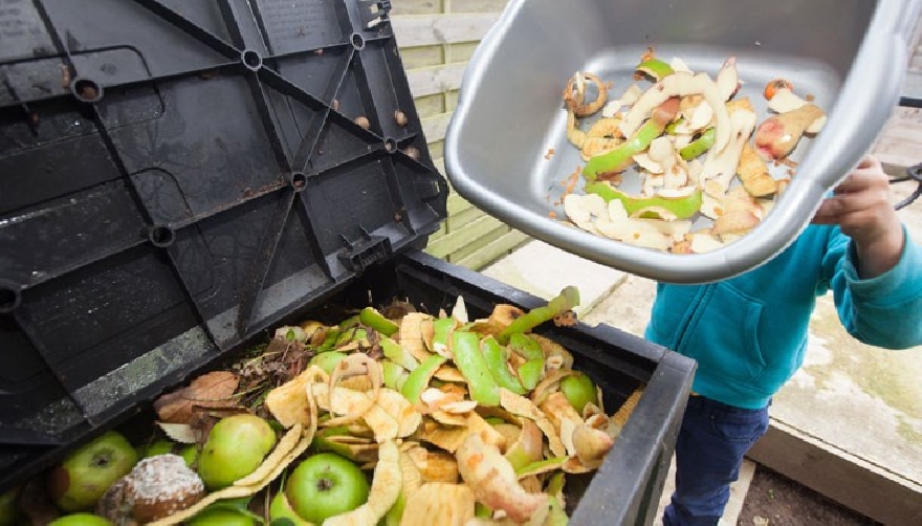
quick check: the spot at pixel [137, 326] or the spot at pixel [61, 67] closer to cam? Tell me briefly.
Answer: Looks like the spot at pixel [61, 67].
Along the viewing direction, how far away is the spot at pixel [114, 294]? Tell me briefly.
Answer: Looks like 447 millimeters.
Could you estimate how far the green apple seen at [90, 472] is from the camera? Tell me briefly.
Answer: 428 millimeters.
